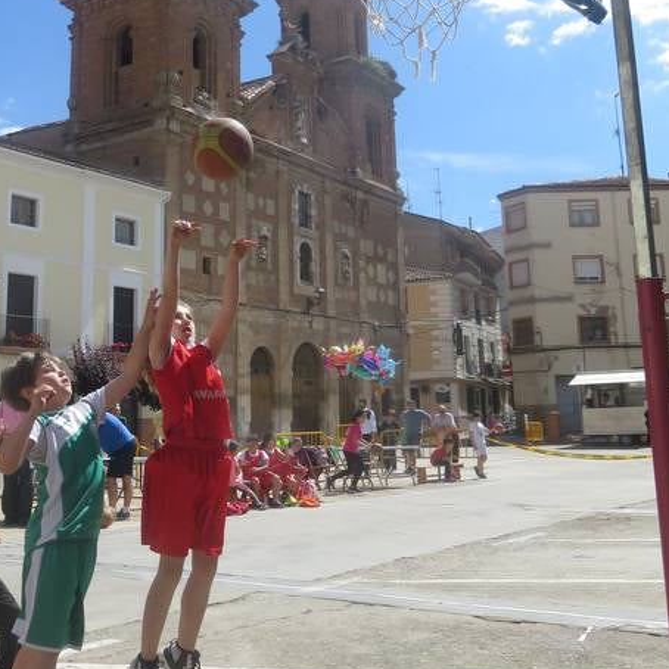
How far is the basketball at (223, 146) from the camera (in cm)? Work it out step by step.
Opposite edges: (223, 117), (223, 182)
Actual span ≈ 32.7 cm
Span in the image = 182 - 117 = 65 px
Focal length ≈ 980 px
Depth = focal length × actual span / span in the image = 980 × 32.7 / 65 = 493.0 cm
